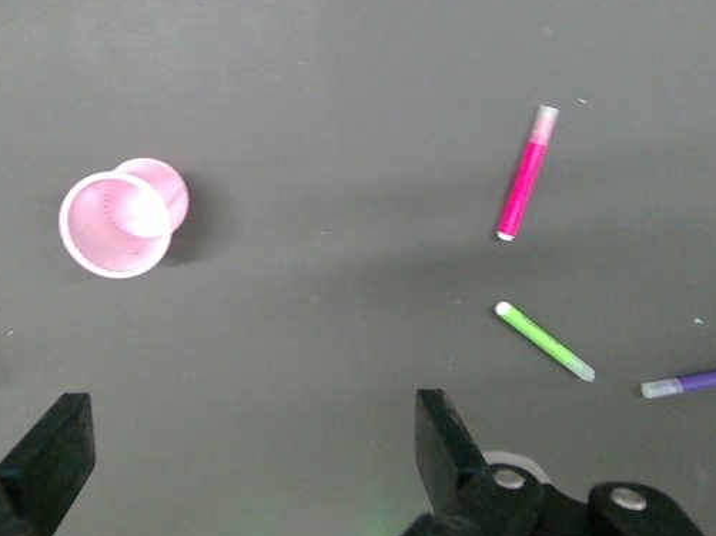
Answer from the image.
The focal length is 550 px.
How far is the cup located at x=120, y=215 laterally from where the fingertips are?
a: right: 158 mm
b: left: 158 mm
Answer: b
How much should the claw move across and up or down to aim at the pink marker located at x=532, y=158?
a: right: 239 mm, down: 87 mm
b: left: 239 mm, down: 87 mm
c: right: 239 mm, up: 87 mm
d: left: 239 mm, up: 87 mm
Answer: c
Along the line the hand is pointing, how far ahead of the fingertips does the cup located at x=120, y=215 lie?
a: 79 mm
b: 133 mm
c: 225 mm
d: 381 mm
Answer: d
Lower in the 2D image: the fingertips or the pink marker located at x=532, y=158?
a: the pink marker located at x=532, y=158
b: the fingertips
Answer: b
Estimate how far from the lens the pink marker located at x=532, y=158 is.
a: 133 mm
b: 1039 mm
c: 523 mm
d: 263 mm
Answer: c
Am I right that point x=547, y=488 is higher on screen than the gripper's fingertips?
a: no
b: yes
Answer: a
